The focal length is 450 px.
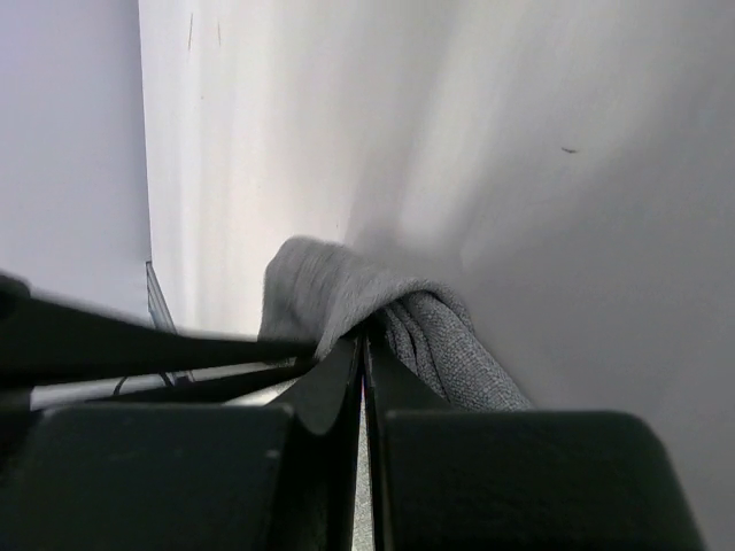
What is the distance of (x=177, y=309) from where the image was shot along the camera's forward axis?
0.496 meters

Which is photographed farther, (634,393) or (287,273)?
(287,273)

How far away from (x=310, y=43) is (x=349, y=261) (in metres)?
0.093

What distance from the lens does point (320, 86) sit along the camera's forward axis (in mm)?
169

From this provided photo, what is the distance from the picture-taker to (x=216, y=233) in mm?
317

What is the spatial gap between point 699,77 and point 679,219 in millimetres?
23

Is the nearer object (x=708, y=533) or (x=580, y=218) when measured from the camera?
(x=708, y=533)

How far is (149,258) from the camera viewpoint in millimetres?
637

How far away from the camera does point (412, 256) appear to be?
13.8 centimetres

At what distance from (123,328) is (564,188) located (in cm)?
9.5

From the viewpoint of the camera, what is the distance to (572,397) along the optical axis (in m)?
0.099

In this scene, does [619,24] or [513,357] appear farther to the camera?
[513,357]

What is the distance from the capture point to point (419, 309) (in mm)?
125

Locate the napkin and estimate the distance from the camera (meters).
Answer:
[345, 287], 0.130 meters

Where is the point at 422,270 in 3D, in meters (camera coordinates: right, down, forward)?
(0.016, -0.001, 0.135)

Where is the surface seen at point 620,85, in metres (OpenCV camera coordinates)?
(0.046, -0.034, 0.081)

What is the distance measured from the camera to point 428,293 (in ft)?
0.417
